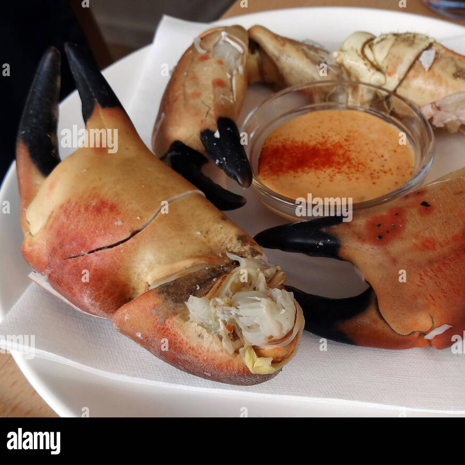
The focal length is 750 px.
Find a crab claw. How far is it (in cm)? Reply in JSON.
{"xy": [444, 250], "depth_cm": 25.8}
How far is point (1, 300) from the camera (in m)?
0.298
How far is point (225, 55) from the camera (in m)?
0.343
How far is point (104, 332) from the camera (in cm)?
28.0
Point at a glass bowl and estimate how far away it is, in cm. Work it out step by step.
Pixel: (337, 101)
Edges: (242, 132), (430, 126)
Size in pixels = √((430 − 242)² + (132 − 126)²) = 188 px
True size ≈ 9.2 cm
Depth = focal length × true size / size in pixels = 750 × 9.2 / 188 = 36.7 cm
